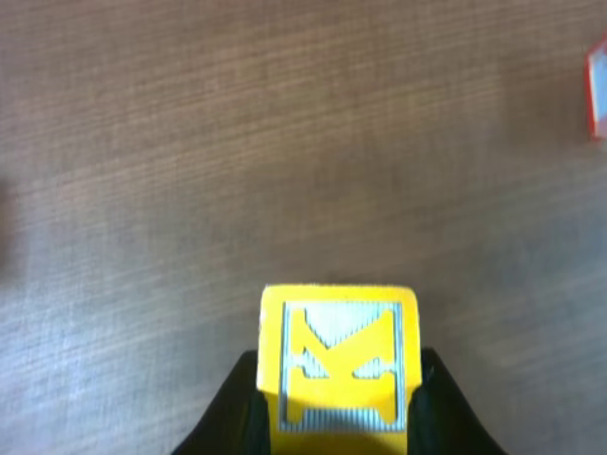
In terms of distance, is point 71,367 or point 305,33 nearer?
point 71,367

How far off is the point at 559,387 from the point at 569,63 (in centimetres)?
9.8

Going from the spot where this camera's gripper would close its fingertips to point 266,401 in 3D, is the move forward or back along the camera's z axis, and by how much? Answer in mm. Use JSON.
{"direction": "back", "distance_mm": 21}

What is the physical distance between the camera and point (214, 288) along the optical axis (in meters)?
0.109

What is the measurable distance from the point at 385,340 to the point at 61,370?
0.082 meters

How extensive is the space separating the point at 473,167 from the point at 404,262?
35 mm

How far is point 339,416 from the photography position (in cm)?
7.2

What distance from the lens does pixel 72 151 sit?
0.396 ft

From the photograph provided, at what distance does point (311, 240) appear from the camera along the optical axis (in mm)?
111

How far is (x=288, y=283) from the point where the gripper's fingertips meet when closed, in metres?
0.026

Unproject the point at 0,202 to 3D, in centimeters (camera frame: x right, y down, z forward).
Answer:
(-8.1, -0.7, 11.7)

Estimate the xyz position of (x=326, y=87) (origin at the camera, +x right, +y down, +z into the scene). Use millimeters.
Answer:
(7, -42, 123)

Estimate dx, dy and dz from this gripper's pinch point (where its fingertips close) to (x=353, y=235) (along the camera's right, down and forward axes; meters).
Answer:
(0.006, -0.032, 0.016)

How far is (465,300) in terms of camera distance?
106 mm

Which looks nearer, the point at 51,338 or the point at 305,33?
the point at 51,338

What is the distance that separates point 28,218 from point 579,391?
152mm

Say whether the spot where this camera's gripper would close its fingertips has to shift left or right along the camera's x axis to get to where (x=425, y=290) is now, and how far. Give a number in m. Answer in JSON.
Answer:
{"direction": "right", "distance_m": 0.025}

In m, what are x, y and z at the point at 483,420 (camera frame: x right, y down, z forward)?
(0.045, 0.048, 0.098)

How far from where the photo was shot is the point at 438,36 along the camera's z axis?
0.127 meters

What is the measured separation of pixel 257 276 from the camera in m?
0.109

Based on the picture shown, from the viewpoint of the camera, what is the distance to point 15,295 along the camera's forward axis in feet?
0.363

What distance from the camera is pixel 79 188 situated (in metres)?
0.118

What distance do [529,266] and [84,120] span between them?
13.2cm

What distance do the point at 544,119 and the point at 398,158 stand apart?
0.047 metres
